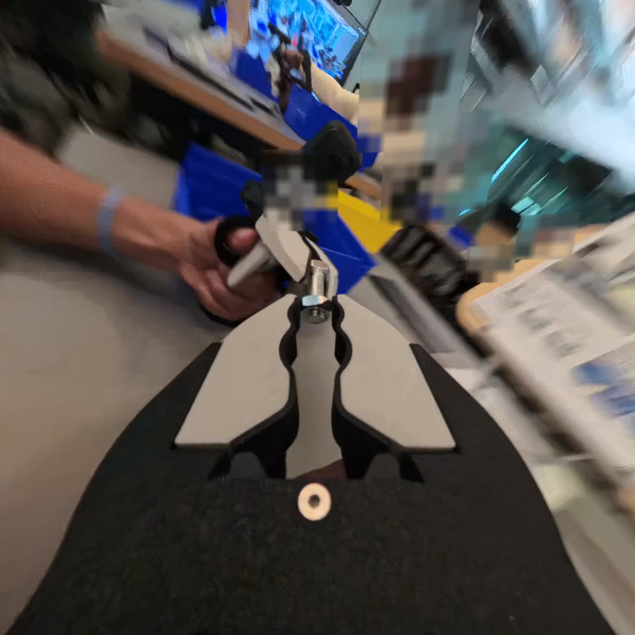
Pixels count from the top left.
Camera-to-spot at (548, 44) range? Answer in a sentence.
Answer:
The scene depth at the spot at (548, 44) is 320.1 cm.
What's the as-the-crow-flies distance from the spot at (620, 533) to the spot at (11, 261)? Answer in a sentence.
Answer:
The estimated distance from the spot at (11, 261) to the spot at (620, 533) is 84.2 cm.
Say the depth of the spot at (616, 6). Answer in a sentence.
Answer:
The image puts the spot at (616, 6) at a depth of 246.5 cm.
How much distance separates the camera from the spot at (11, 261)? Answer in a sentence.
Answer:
The spot at (11, 261) appears at a camera distance of 25.4 cm.
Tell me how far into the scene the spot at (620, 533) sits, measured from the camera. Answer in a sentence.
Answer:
Seen from the camera, the spot at (620, 533) lies at a depth of 39.5 cm.
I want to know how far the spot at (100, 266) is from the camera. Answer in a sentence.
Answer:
The estimated depth of the spot at (100, 266) from the camera is 29.9 cm.
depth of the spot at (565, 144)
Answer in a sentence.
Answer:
The spot at (565, 144) is at a depth of 418.1 cm.
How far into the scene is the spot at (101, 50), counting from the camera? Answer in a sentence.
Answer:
Along the camera's viewing axis, the spot at (101, 50) is 46.5 cm out.
